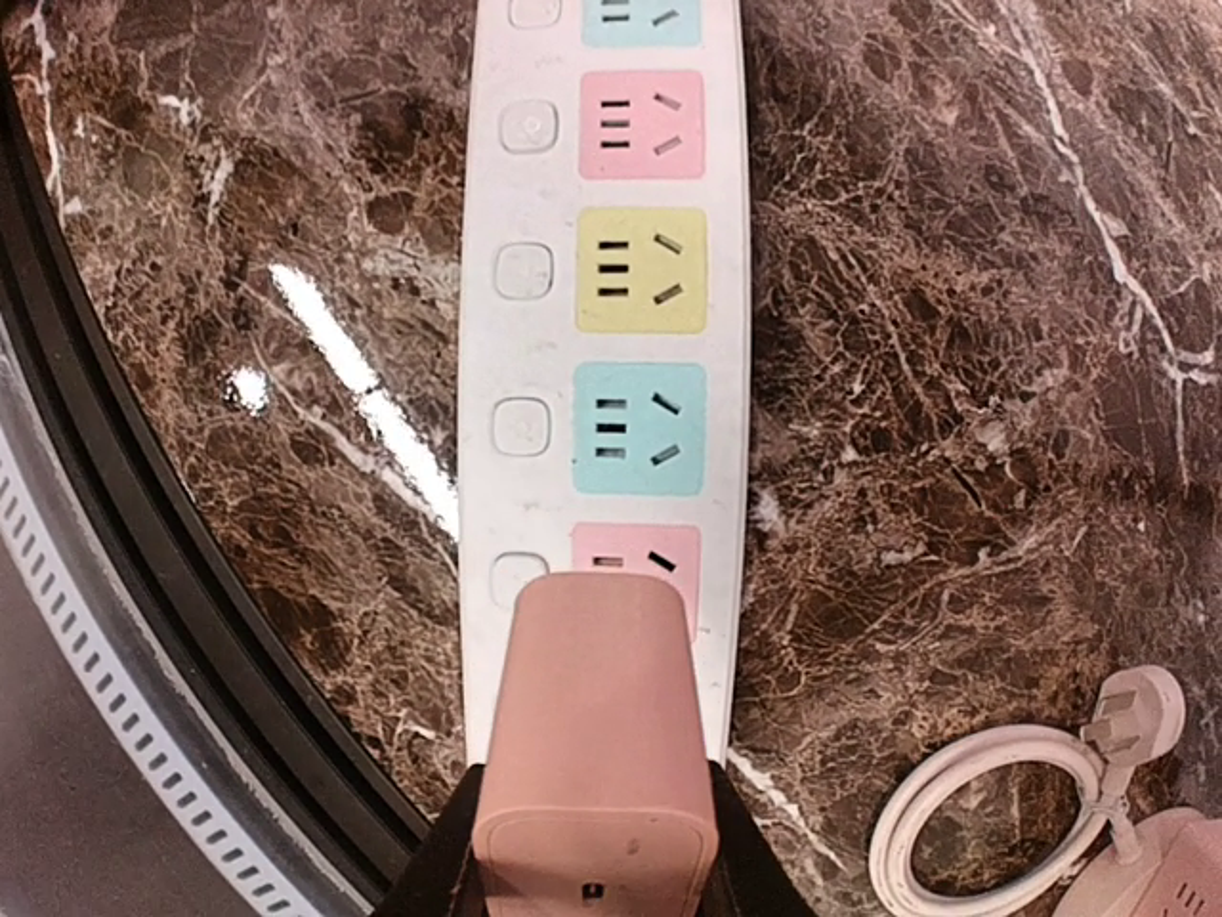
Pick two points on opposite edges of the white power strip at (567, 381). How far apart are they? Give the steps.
Actual span ~ 7.6 cm
Opposite edges: (459, 381), (747, 381)
Span in pixels = 747 - 459 = 288 px
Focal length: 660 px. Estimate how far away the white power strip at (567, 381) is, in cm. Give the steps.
Distance from the camera = focal length * actual span / span in pixels = 660 * 7.6 / 288 = 17.4 cm
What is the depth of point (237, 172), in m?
0.206
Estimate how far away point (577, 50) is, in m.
0.161
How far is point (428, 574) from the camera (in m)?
0.210
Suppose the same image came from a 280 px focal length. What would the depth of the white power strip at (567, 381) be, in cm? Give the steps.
Distance from the camera = focal length * actual span / span in pixels = 280 * 7.6 / 288 = 7.4 cm
